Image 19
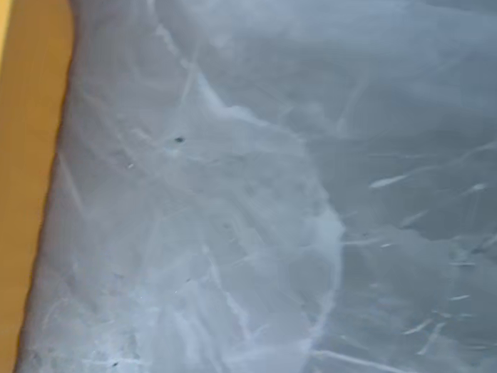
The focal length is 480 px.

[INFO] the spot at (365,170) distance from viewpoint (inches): 7.9
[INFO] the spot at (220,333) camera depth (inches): 7.7
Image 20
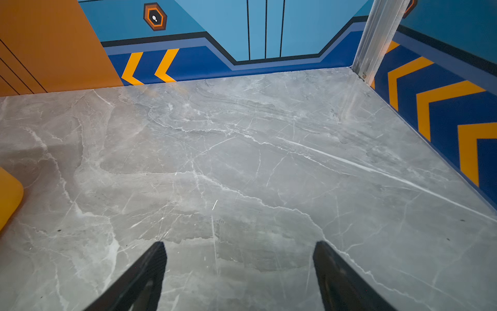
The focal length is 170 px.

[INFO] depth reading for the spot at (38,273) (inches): 6.4
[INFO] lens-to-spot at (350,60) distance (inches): 16.7
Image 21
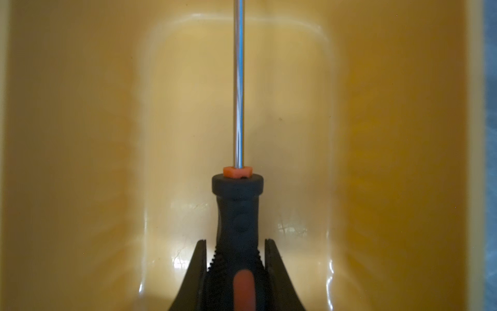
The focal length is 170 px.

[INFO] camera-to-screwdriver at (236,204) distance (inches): 3.1
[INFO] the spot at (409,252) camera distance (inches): 3.0
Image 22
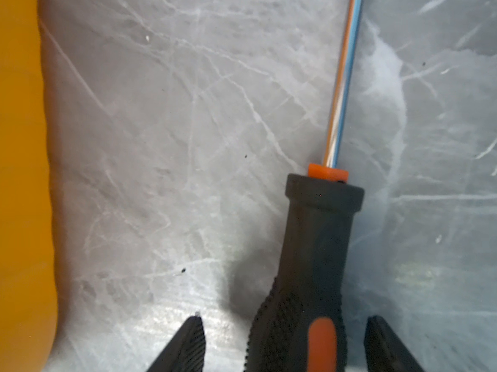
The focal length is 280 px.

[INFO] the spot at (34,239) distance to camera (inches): 4.5
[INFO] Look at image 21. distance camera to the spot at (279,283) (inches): 2.4
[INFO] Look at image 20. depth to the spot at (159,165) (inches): 9.5
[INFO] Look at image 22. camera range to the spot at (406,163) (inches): 3.7
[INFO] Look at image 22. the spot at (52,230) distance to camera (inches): 5.1
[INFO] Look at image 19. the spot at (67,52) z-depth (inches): 9.0
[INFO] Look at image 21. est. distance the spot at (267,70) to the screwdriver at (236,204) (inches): 3.5
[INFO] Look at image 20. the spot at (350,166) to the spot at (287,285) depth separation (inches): 2.9
